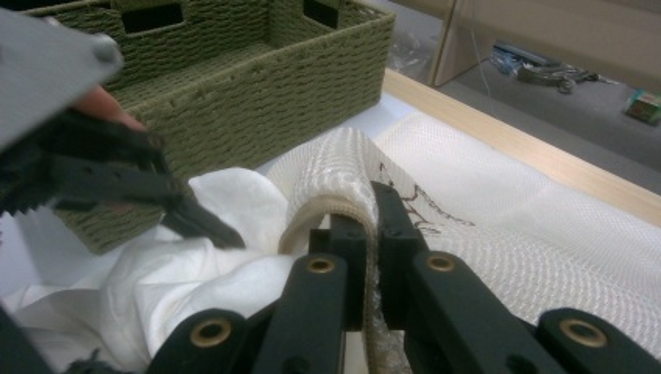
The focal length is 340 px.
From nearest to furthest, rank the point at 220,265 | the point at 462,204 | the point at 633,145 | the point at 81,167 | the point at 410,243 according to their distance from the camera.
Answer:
the point at 410,243, the point at 81,167, the point at 220,265, the point at 462,204, the point at 633,145

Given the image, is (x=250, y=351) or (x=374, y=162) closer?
(x=250, y=351)

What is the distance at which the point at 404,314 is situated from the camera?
0.265 feet

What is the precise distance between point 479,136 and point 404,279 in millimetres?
438

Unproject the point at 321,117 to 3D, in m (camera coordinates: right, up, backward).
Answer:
(-0.010, 0.084, -0.414)

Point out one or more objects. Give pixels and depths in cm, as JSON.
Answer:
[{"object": "crumpled white garment", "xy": [195, 273], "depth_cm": 17.1}, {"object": "green woven basket", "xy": [258, 86], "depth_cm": 31.9}]

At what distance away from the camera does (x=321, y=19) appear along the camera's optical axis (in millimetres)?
490

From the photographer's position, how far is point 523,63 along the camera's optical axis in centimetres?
215.6

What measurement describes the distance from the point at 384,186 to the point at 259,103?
0.24 m

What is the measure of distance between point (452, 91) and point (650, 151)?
997mm

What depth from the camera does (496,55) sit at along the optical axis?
223.3 cm

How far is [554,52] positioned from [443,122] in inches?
58.62

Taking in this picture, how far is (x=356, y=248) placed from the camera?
80 mm

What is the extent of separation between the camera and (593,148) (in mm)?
1671

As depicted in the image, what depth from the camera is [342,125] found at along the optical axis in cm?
44.6

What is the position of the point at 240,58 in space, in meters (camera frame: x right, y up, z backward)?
(-0.143, 0.207, -0.545)

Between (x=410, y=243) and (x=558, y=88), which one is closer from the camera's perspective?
(x=410, y=243)

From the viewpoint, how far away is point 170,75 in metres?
0.50
